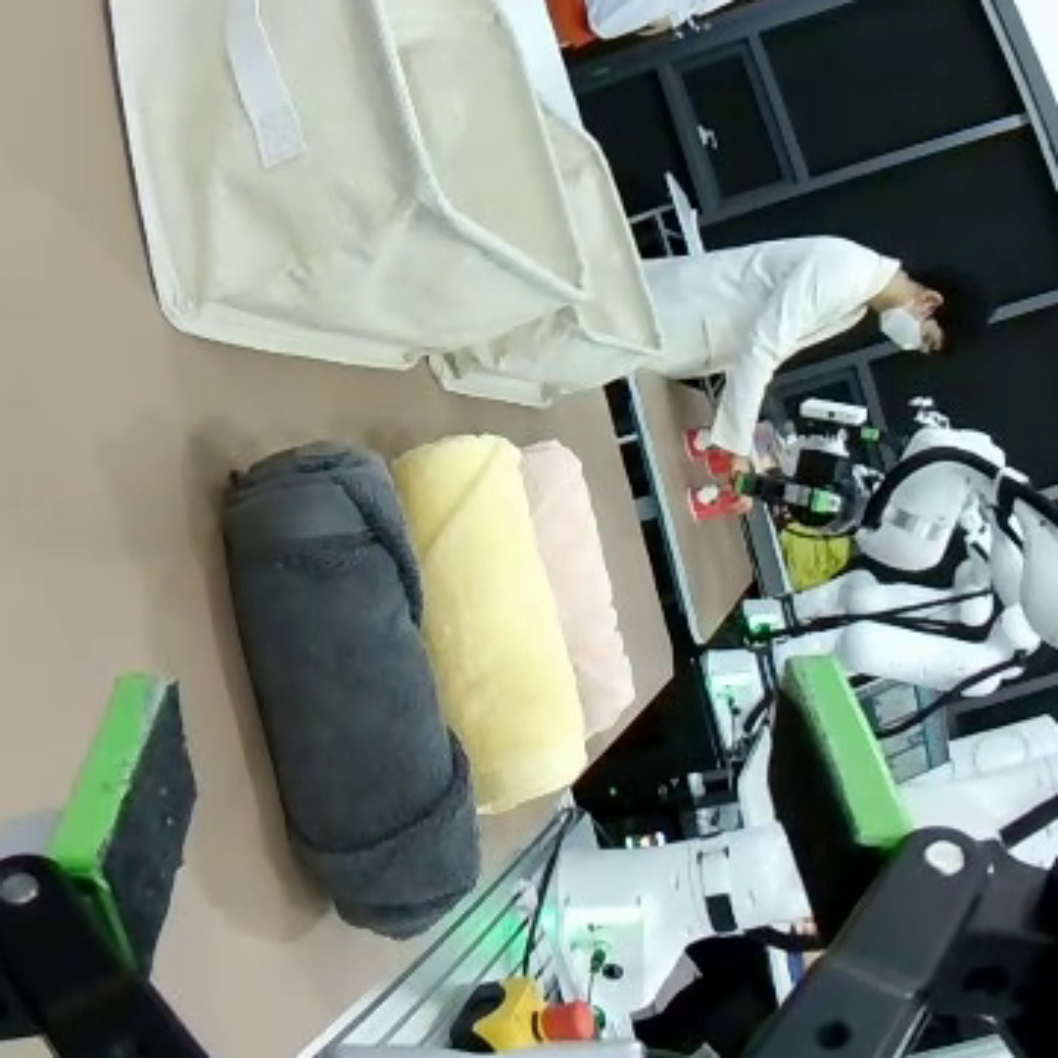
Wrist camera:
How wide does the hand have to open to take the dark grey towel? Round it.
3 inches
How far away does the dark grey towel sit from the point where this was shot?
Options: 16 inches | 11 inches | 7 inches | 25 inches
16 inches
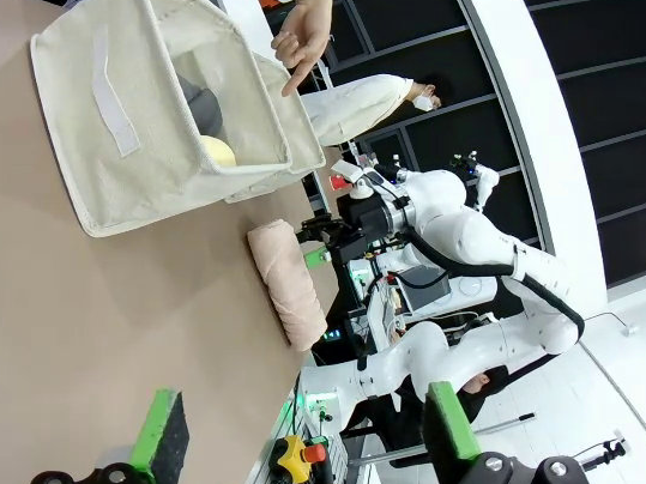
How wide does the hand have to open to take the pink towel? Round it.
3 inches
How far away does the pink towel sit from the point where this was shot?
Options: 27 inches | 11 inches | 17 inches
27 inches
